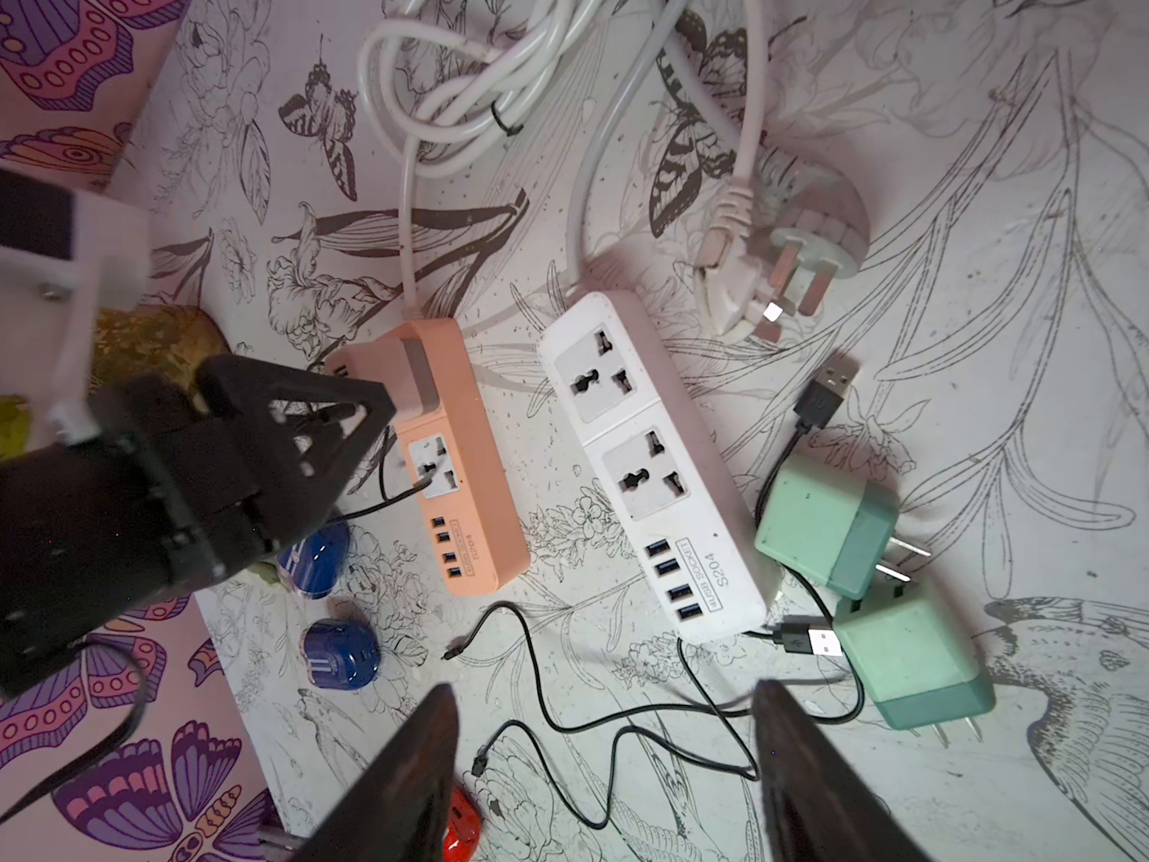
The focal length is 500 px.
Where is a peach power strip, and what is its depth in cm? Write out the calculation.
Position in the image: (418, 359)
Opposite edges: (385, 335), (517, 575)
Span in the image = sqrt((517 - 385)^2 + (575 - 335)^2) = 274 px
Actual span ≈ 15.1 cm
Distance = focal length * actual span / span in the image = 500 * 15.1 / 274 = 27.6 cm
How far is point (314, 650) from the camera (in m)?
0.421
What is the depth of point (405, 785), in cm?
7.2
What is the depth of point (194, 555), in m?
0.161
